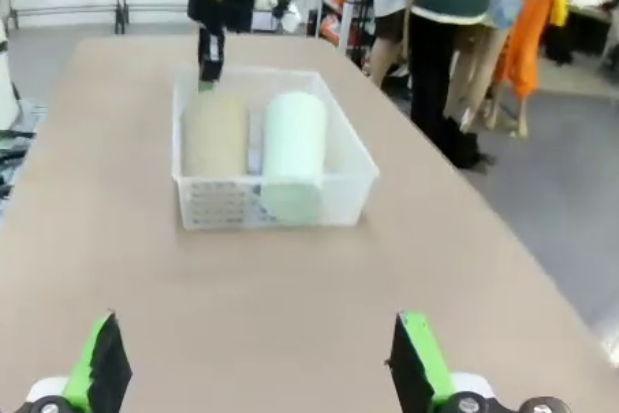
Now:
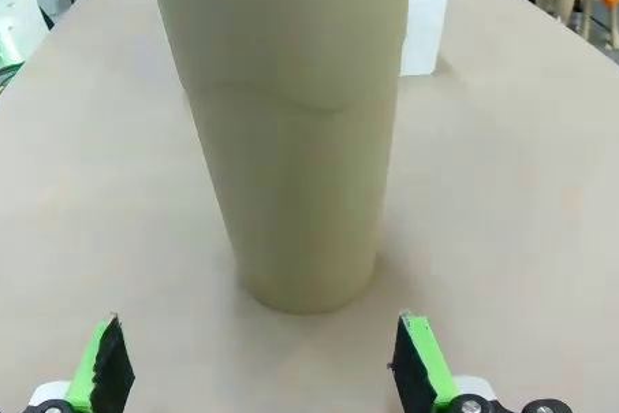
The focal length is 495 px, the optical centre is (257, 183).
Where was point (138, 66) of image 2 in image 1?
[131, 189]
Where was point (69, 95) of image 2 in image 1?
[77, 209]
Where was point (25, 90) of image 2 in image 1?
[34, 196]
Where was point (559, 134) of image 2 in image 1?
[439, 282]
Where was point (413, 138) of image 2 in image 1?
[339, 283]
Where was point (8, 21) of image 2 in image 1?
out of view
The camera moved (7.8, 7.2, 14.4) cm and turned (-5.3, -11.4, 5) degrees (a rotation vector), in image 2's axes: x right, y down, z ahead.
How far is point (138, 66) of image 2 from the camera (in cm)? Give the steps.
Match in image 1: (131, 189)
Lens distortion: small
Without the rotation = (131, 189) rotated by (5.3, 11.4, -5) degrees = (231, 150)
Disparity in x = 231 - 138 = 93 px
Pixels from centre = 231 - 257 = -26 px
Depth = (focal length × move right - pixels from centre × move ahead) / disparity = (495 × 7.8 - (-26) × 14.4) / 93 = (3861 - (-374.4)) / 93 = 4235.4 / 93 = 45.5 cm
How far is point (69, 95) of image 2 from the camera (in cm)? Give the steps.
Match in image 1: (77, 209)
Lens distortion: too large to triangulate
Depth ≈ 42.5 cm
